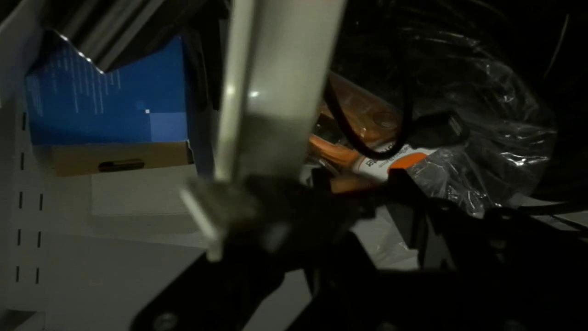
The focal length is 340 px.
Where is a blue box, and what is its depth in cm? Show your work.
Position in the image: (110, 91)
Endpoints: (28, 111), (186, 99)
Size in the image = √((186 - 28)² + (111 - 99)²) = 158 px
True size ≈ 10.8 cm
Distance = focal length · true size / size in the image = 340 · 10.8 / 158 = 23.2 cm
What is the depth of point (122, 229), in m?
0.330
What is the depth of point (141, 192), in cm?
31.8
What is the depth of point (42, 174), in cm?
31.0
